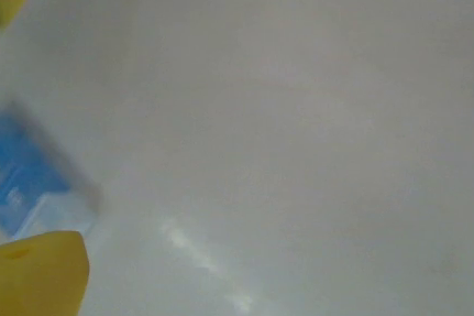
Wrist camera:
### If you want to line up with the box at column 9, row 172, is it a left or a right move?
Left, I think.

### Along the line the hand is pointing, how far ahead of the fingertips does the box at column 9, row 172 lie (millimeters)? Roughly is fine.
Looks like 147mm.

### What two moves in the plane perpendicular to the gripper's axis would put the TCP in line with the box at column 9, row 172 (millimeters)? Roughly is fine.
It's 169mm left and 88mm down.

